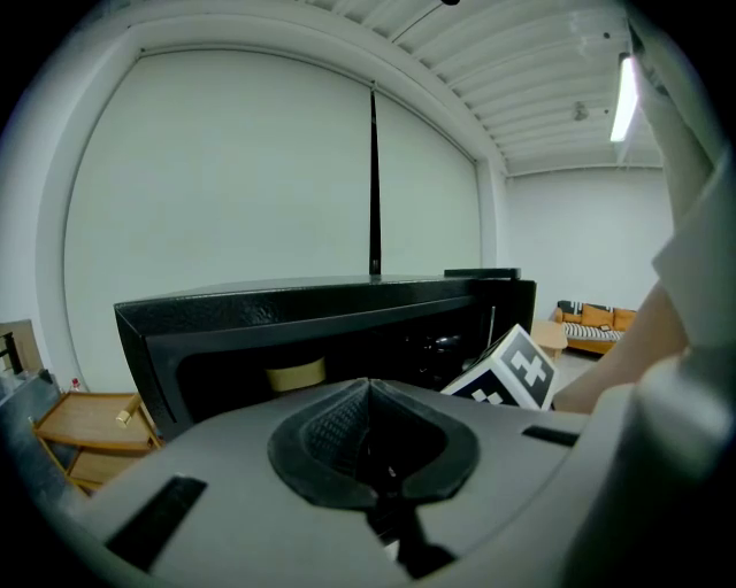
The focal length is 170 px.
farther from camera: the spot at pixel (x=515, y=202) or the spot at pixel (x=423, y=215)? Tell me briefly.
the spot at pixel (x=515, y=202)

Which of the spot at pixel (x=495, y=397) or the spot at pixel (x=501, y=237) is the shorter distance from the camera? Tell me briefly.
The spot at pixel (x=495, y=397) is nearer.

dist the spot at pixel (x=501, y=237) to the spot at pixel (x=423, y=215)? Tell me briefly.
Looks like 161 cm.

So how far away from us is the spot at pixel (x=449, y=285) in this picture? Tell me briefly.
Somewhere near 17 cm.

How far is the spot at pixel (x=510, y=227) from where the picture was taken? Tell me briefly.
Maybe 234 cm.

Quick one: depth of the spot at pixel (x=497, y=167)? Tell me briefly.
Depth: 199 cm.

